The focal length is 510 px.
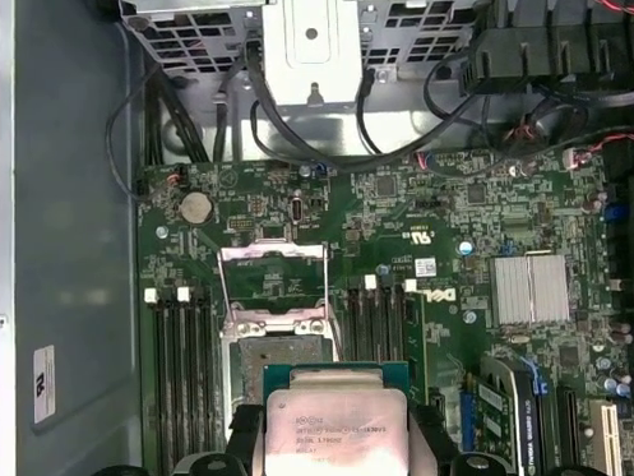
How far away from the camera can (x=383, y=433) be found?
150 mm

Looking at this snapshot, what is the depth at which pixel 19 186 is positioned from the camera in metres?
0.185

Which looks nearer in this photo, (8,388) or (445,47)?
(8,388)

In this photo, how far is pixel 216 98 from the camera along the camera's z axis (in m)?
0.345

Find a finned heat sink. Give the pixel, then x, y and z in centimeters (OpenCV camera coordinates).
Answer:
(530,289), at (13.2, 3.2, 31.7)

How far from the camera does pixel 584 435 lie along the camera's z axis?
31.7 cm

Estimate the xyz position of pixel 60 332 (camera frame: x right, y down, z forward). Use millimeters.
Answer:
(-117, 43, 228)

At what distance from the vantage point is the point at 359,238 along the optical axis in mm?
327

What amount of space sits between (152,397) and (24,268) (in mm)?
156

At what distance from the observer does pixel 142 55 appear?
0.341 m

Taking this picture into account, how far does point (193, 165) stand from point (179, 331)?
0.107 m

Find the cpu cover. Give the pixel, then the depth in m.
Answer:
(273, 286), 0.325 m

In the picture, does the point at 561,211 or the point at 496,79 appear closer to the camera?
the point at 496,79

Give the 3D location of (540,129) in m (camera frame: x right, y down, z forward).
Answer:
(0.151, -0.074, 0.343)

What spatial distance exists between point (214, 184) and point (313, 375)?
0.198 metres

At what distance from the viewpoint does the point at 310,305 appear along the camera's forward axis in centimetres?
32.4

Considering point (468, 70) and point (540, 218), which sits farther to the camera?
point (540, 218)

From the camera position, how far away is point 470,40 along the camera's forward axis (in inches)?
11.94

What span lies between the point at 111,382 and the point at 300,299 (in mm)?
120
